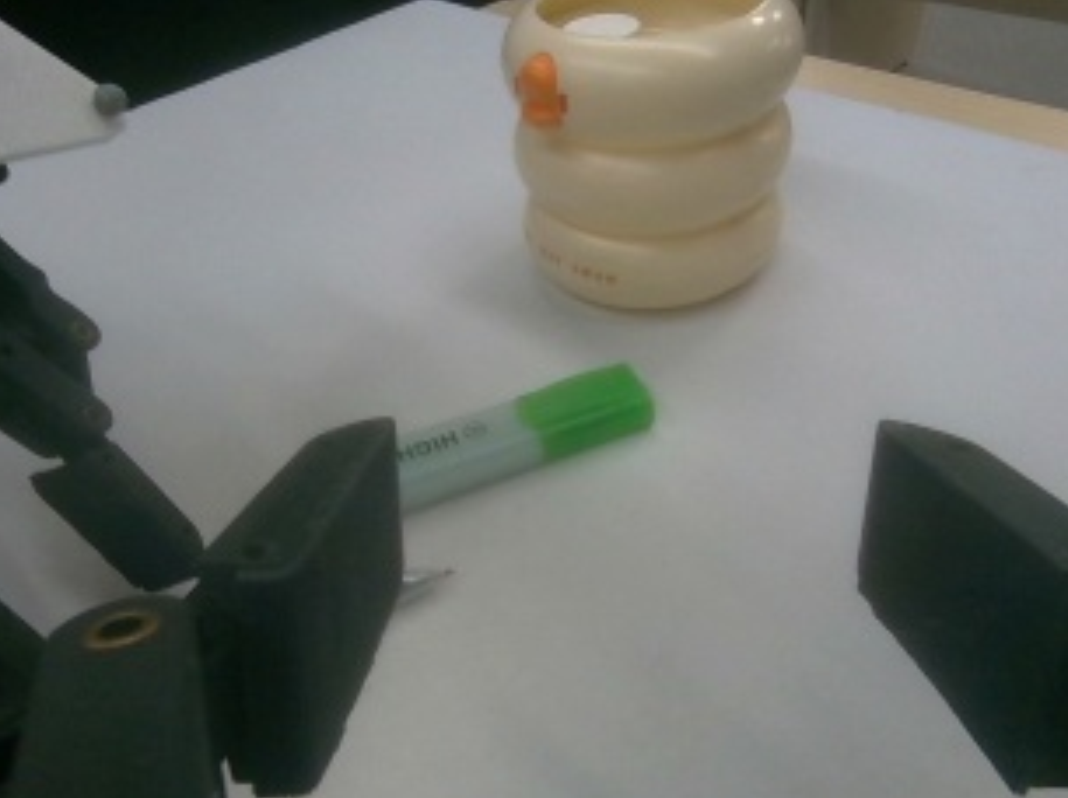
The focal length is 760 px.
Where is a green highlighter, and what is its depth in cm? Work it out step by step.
Pixel: (593, 407)
Edges: (509, 404), (532, 467)
Apparent size = sqrt((532 - 509)^2 + (467 - 404)^2) = 67 px
Actual size ≈ 2.1 cm
Distance = focal length * actual size / apparent size = 760 * 2.1 / 67 = 23.8 cm
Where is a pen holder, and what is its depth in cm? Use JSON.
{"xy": [649, 75], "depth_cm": 22.7}
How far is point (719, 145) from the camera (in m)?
0.249
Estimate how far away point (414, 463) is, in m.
0.229
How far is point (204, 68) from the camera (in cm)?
55.5
